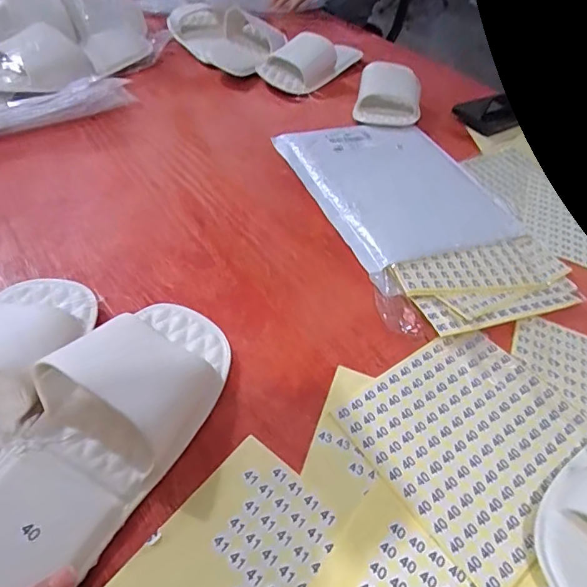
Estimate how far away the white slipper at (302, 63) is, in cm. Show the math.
Opposite edges: (256, 69), (362, 53)
Physical span across the line of sight ≈ 17.7 cm
Span in pixels = √((362 − 256)² + (69 − 53)²) = 107 px
Focal length ≈ 460 px
Depth = focal length × physical span ÷ span in pixels = 460 × 17.7 ÷ 107 = 76.1 cm
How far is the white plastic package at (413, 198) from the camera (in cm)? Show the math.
Opposite edges: (272, 138), (523, 232)
Physical span across the line of sight ≈ 32.9 cm
Span in pixels = √((523 − 272)² + (232 − 138)²) = 268 px
Depth = focal length × physical span ÷ span in pixels = 460 × 32.9 ÷ 268 = 56.5 cm
